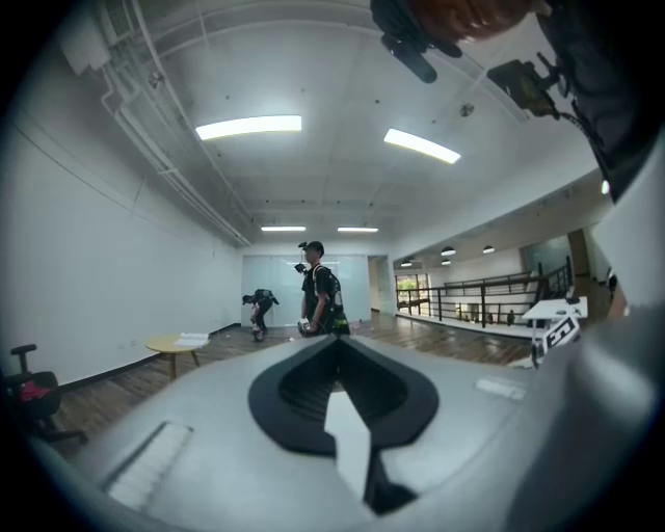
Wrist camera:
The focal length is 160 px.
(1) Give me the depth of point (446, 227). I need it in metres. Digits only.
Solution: 3.022
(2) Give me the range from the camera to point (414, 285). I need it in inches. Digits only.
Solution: 184.4
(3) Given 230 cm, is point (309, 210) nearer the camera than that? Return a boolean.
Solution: False
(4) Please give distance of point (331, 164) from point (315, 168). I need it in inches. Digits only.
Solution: 13.4
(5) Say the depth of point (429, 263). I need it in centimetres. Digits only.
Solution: 461.5
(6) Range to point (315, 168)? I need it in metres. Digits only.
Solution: 2.863
